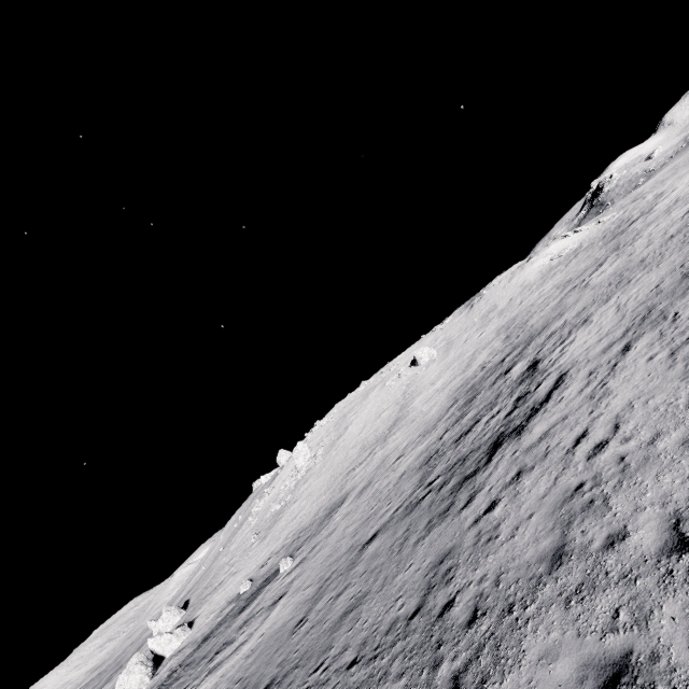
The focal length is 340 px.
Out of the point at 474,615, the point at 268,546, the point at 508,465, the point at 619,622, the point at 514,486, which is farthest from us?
the point at 268,546

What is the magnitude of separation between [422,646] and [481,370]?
77.6 ft

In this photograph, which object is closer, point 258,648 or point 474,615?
point 474,615

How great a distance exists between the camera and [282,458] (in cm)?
7281

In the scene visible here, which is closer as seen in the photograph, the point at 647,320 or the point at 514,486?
the point at 514,486

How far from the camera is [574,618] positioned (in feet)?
18.2

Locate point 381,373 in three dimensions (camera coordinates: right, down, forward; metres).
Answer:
(6.79, 5.21, 62.94)

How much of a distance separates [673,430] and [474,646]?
6058mm

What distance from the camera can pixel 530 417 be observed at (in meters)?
13.7

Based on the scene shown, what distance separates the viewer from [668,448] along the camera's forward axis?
7035 mm

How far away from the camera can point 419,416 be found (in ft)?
107

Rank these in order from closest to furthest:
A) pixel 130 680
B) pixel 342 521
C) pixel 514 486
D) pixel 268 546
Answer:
pixel 514 486 → pixel 342 521 → pixel 130 680 → pixel 268 546

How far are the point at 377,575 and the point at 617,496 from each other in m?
8.70

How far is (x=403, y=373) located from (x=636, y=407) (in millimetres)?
43171

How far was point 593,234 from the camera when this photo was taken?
44.2 m

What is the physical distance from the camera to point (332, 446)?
48.7 m

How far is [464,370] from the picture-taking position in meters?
33.9

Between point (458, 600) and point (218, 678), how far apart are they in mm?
15559

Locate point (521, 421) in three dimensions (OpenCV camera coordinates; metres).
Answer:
(7.22, 3.14, 14.05)

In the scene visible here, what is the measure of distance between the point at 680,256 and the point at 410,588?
18883 mm

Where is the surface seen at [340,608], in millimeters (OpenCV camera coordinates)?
(-136, 9536, 12430)

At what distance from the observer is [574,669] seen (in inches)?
195

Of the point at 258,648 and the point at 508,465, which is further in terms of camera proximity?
the point at 258,648
